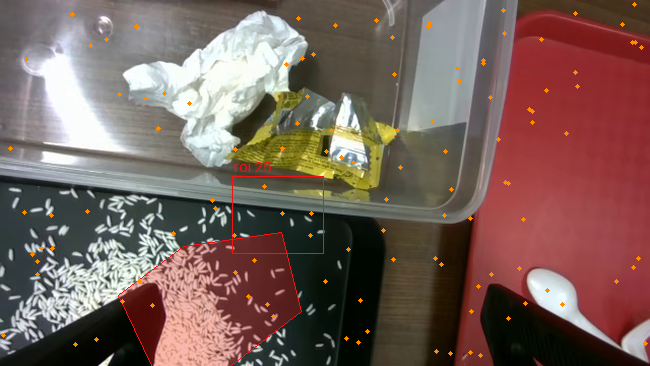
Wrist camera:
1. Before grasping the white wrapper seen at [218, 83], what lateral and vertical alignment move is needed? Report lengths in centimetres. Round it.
6 centimetres left; 4 centimetres up
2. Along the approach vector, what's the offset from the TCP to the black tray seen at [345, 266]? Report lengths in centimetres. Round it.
roughly 12 centimetres
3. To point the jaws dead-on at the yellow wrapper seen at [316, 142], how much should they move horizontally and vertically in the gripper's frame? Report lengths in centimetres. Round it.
0 centimetres left; 1 centimetre up
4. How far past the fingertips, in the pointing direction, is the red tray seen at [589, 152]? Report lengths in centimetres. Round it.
roughly 20 centimetres
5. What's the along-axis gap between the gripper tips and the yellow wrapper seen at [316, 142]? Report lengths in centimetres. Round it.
roughly 11 centimetres
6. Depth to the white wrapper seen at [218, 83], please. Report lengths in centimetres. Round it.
roughly 19 centimetres
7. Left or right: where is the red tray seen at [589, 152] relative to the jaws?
right
